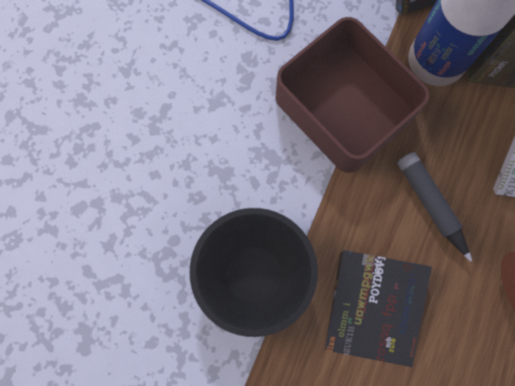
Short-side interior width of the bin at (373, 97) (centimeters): 7.1
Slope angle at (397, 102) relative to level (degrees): 1
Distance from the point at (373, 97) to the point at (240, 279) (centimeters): 16.9
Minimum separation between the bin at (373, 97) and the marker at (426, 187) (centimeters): 1.5
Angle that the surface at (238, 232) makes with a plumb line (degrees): 32
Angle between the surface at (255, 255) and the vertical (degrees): 90
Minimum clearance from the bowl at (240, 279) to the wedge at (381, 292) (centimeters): 2.3
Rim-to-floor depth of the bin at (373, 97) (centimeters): 3.4
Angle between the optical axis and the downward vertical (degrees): 13
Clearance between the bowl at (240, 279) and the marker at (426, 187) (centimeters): 9.2
